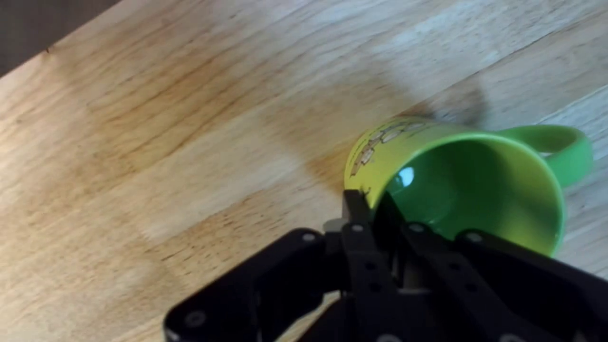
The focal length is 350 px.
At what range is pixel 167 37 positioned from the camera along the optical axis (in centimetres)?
20.8

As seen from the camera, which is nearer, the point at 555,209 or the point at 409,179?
the point at 555,209

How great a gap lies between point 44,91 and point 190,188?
0.341 ft

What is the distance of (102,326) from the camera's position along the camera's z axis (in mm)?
273

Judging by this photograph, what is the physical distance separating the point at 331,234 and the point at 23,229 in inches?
9.19

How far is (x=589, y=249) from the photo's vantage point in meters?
0.28

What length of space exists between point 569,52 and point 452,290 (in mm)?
221

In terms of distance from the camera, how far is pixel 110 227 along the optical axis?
0.25 meters

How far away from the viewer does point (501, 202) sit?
0.591ft

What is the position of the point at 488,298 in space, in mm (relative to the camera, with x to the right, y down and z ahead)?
(44, 30, 85)

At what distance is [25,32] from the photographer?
0.666 ft

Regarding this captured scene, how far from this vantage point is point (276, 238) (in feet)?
0.84

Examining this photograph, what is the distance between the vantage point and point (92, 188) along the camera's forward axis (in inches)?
9.28

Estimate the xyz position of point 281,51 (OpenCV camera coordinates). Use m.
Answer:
(-0.015, -0.075, 0.215)

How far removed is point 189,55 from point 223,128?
0.05 m

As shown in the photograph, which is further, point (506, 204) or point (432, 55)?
point (432, 55)

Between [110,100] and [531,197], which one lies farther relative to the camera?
[110,100]

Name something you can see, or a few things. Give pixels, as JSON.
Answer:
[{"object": "handle", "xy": [575, 160]}]
